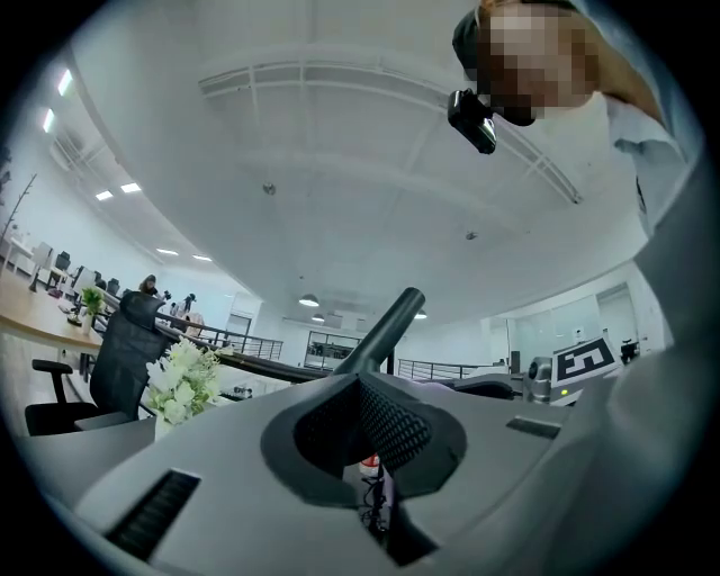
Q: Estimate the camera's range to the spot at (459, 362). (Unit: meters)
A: 4.6 m
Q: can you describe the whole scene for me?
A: it's a fisheye view of a bright, white-walled office, with grey gripper hardware filling the lower part of the view. on the left there's a black mesh office chair, some pale greenish-white flowers and a long wooden desk, with people further back. someone with a blurred-out face leans in at the top right, and a black and white marker sits below them on the right.
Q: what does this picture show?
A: a wide fisheye shot of an office from a gripper's camera, with a person leaning in from the upper right and a chair and flowers on the left.
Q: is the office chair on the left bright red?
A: no, it's black
